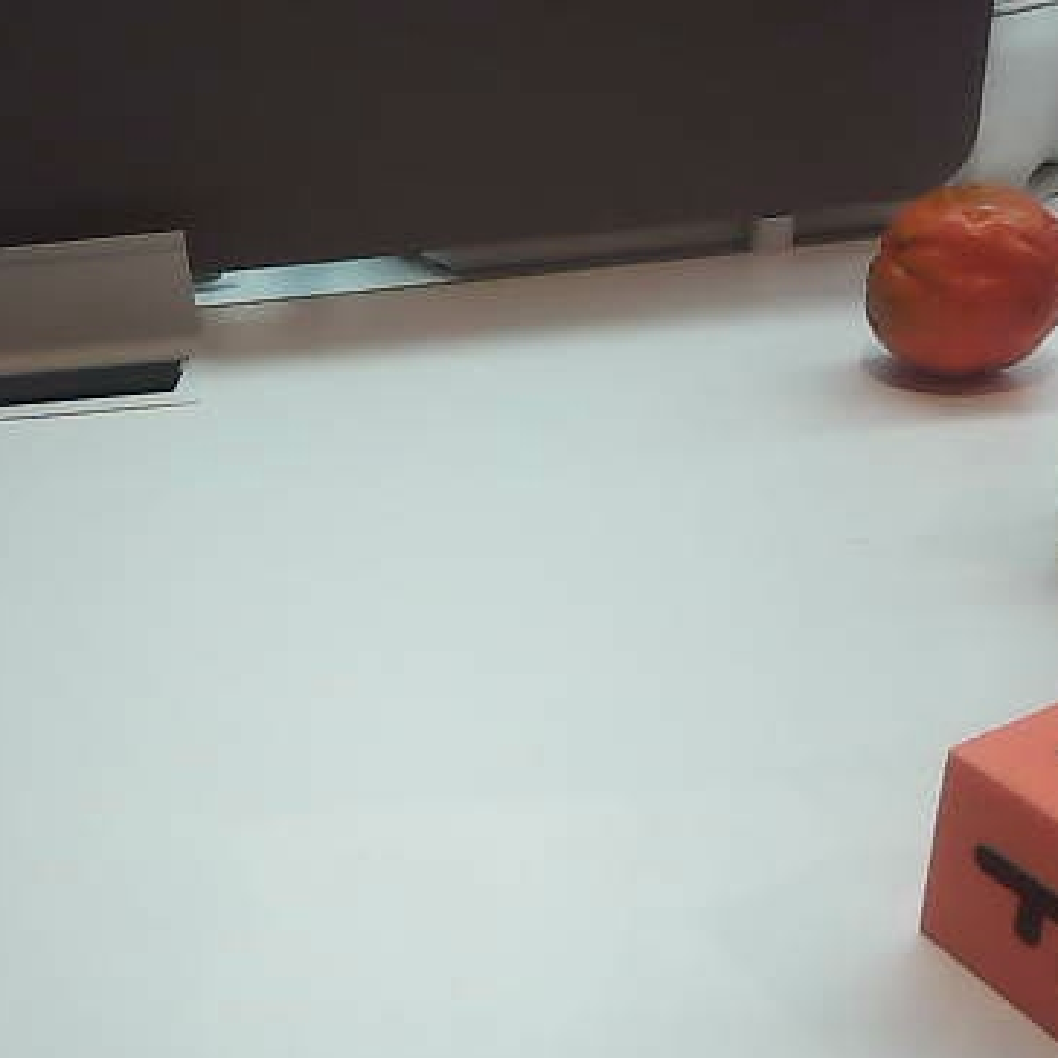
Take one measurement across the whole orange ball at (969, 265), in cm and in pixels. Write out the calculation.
Actual size ≈ 7.3 cm
Edges: (969, 187), (969, 373)
Apparent size = 373 - 187 = 186 px
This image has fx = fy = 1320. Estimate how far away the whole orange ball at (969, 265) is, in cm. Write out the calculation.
Distance = focal length * actual size / apparent size = 1320 * 7.3 / 186 = 51.8 cm
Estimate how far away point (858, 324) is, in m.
0.62
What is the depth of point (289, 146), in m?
0.70
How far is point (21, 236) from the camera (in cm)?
73.0
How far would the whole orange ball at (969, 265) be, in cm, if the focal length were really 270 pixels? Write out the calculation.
Distance = focal length * actual size / apparent size = 270 * 7.3 / 186 = 10.6 cm
